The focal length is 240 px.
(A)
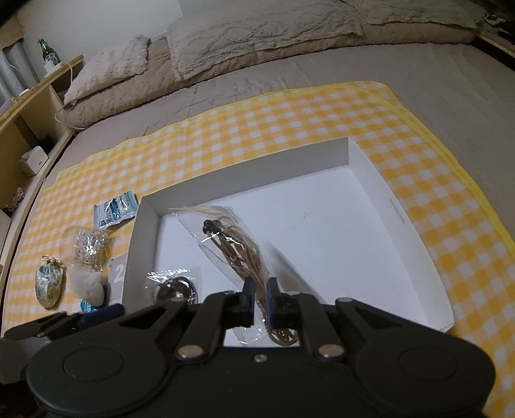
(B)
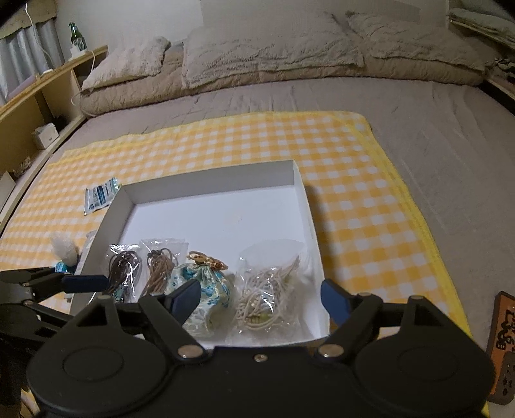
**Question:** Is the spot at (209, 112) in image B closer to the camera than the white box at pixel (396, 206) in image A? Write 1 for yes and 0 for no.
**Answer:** 0

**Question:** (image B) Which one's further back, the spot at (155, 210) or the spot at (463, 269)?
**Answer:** The spot at (155, 210).

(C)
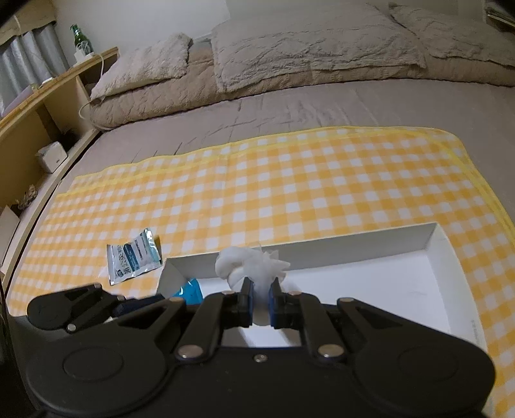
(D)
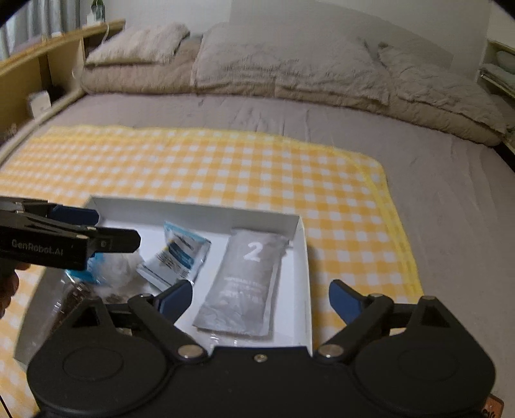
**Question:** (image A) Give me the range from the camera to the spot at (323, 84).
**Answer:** 51.0 centimeters.

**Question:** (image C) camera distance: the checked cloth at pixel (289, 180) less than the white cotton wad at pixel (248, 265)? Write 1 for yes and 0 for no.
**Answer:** 0

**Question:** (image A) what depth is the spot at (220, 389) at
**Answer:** 4.3 centimeters.

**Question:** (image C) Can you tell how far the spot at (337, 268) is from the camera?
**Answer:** 26.4 centimeters.

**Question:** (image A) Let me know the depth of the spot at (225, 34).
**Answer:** 62.5 centimeters.

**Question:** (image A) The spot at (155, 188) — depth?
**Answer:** 41.9 centimeters.

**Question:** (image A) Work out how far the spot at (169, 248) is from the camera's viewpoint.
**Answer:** 32.0 centimeters.

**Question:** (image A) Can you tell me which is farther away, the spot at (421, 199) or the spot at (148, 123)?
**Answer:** The spot at (148, 123).

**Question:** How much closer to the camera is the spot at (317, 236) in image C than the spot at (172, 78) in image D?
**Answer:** 37.3 centimeters.

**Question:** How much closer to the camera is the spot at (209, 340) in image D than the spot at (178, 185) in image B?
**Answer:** 16.4 centimeters.

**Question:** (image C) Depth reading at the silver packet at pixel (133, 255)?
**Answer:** 32.3 centimeters.

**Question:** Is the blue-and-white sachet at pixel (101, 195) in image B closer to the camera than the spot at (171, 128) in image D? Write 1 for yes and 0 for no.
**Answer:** 1

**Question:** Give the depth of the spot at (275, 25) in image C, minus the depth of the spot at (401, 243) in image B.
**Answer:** 29.5 centimeters.

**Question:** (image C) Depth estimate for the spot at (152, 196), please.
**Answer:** 42.7 centimeters.

